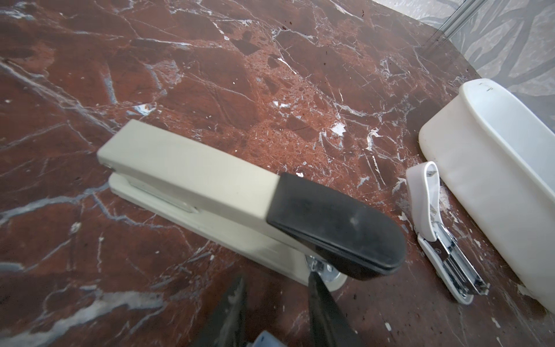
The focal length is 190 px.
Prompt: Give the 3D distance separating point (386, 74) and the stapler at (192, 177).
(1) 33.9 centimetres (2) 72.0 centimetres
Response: (1)

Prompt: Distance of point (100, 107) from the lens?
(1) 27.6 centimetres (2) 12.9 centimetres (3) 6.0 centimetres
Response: (2)

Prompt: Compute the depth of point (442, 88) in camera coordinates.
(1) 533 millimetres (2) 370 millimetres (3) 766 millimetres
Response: (2)

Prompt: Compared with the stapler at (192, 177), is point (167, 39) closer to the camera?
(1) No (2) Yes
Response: (1)

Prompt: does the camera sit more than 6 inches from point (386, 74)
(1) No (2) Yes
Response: (2)

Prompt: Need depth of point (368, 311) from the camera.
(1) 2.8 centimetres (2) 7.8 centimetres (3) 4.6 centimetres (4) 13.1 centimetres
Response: (4)

